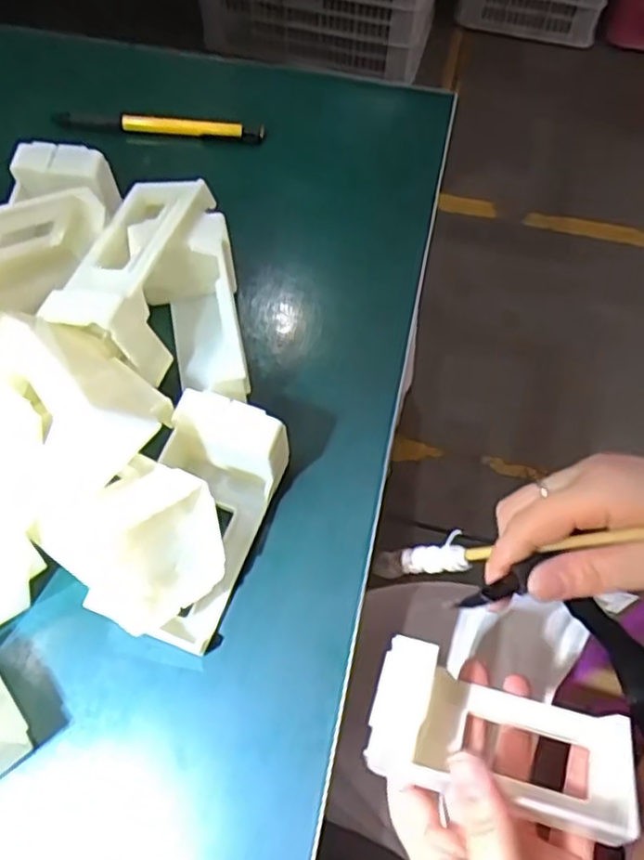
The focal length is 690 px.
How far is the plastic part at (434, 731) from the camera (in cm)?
30.1
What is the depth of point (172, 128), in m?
0.457
